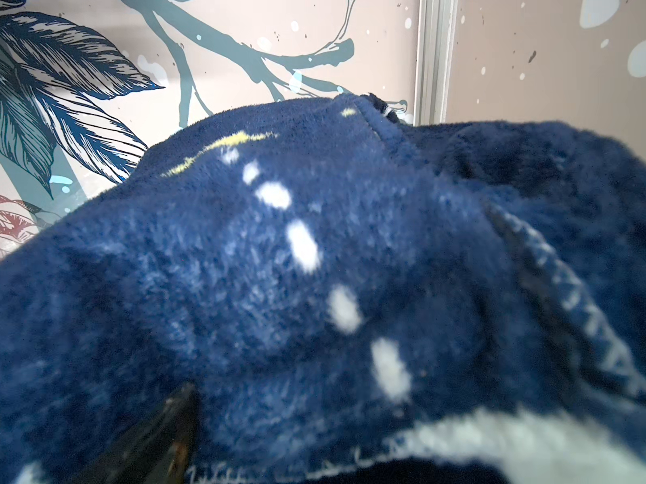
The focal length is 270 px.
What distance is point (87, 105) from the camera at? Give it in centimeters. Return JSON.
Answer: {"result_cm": 40.2}
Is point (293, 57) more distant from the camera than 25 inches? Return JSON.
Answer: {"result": false}
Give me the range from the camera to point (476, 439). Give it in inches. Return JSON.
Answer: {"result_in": 2.6}
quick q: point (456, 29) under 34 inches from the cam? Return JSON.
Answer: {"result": true}
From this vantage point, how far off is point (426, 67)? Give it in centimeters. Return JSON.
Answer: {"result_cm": 42.7}
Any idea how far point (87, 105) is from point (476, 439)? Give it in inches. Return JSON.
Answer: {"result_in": 21.9}
